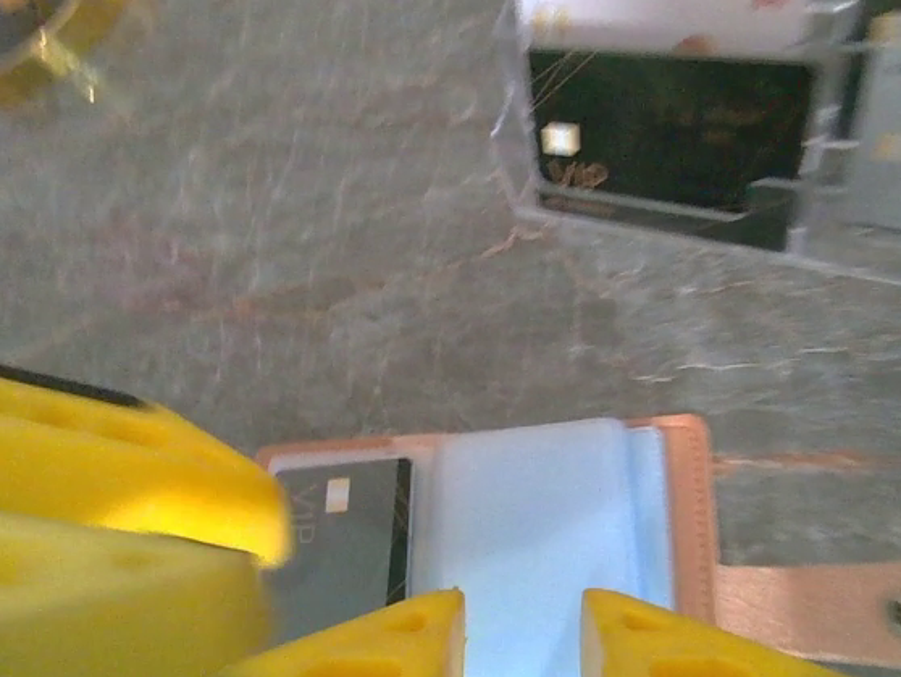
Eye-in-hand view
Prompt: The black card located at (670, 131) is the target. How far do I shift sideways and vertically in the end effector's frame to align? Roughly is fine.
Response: Right: 2 inches; up: 2 inches.

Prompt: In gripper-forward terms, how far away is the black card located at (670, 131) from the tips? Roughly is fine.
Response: ~5 inches.

